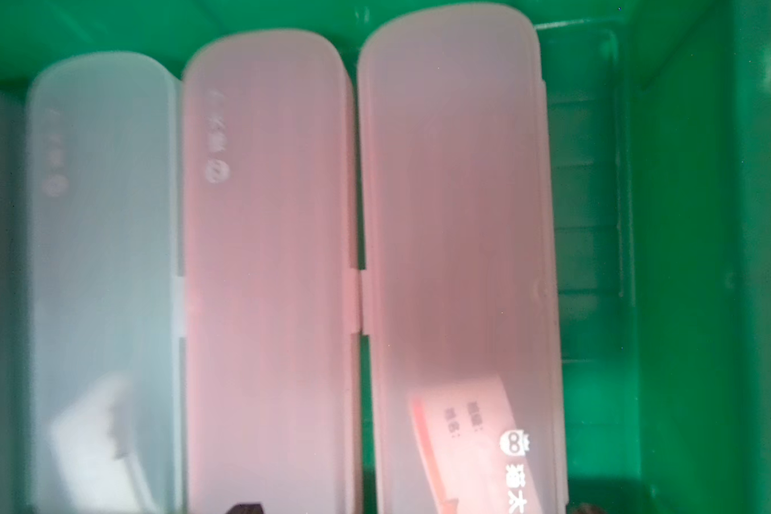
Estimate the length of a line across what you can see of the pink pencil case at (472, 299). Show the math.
True size: about 7.5 cm
Edges: (364, 306), (557, 295)
Size in the image = sqrt((557 - 364)^2 + (306 - 295)^2) = 193 px
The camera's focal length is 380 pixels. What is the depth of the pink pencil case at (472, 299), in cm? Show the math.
Distance = focal length * true size / size in the image = 380 * 7.5 / 193 = 14.8 cm
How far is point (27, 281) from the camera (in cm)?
18.0
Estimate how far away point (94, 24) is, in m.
0.160
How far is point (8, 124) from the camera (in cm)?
18.3
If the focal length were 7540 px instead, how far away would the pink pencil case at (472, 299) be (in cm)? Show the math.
Distance = focal length * true size / size in the image = 7540 * 7.5 / 193 = 293.0 cm
